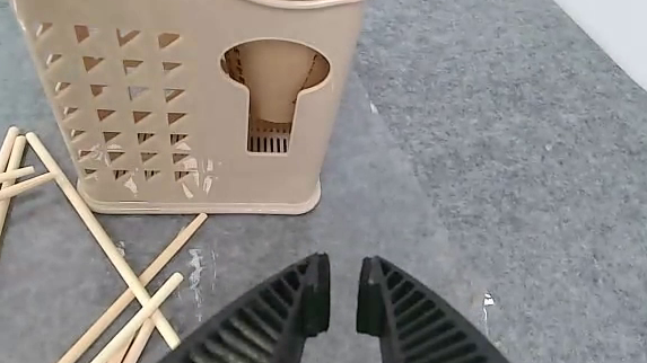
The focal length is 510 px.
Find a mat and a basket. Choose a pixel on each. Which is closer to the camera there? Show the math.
Mat: at (541, 161), depth ≈ 42.3 cm
Basket: at (136, 71), depth ≈ 23.0 cm
Compare the depths: 23.0 < 42.3
Closer to the camera: basket
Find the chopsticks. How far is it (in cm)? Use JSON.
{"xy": [121, 267], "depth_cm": 27.5}
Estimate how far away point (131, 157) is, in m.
0.274
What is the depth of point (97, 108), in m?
0.243
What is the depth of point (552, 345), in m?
0.317
